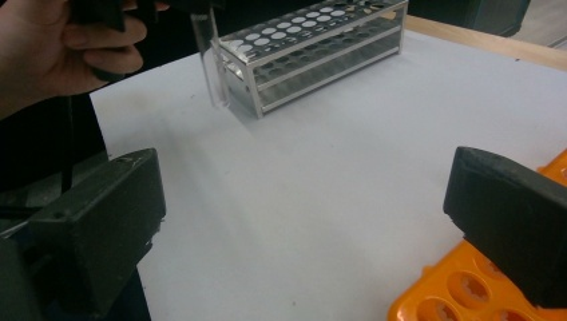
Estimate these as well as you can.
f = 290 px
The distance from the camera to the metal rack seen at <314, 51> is 36.3 cm.
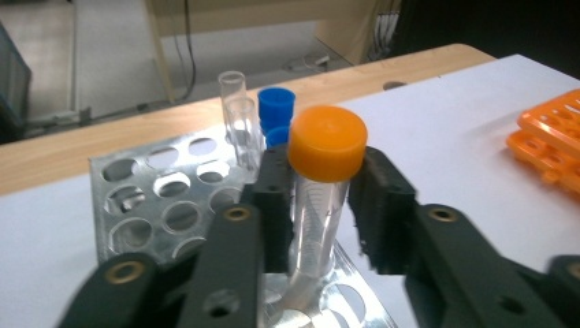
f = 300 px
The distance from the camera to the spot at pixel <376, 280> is 20.3 cm.
